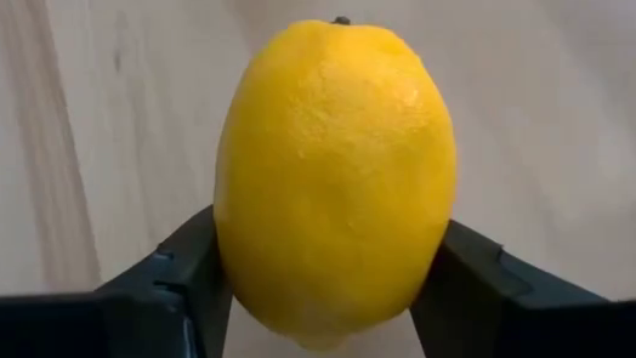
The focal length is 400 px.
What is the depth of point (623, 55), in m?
0.169
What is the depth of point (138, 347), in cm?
4.0
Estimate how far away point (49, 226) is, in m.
0.171
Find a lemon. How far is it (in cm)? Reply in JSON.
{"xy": [334, 181], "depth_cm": 7.0}
